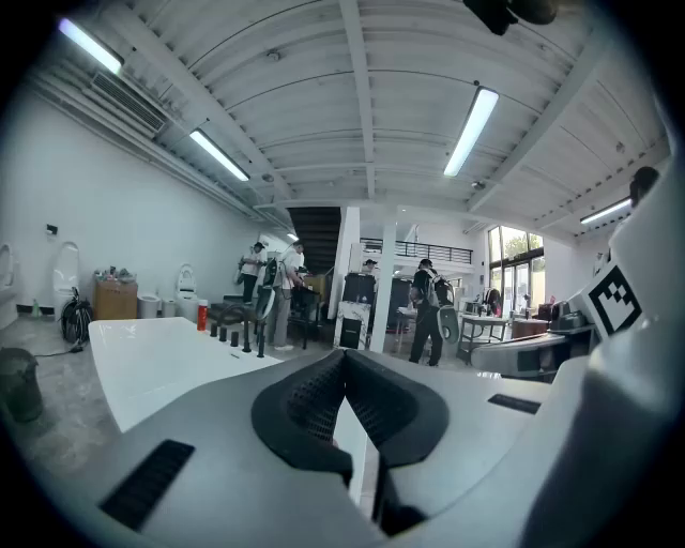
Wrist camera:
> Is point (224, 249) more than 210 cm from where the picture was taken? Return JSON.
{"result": true}
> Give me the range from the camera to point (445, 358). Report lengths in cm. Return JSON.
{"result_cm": 286.7}
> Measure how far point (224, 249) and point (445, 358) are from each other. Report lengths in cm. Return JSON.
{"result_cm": 633.9}
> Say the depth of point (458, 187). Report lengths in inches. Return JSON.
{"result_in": 113.1}
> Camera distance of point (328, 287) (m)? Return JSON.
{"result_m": 3.817}
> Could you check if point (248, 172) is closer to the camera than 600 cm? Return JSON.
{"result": true}
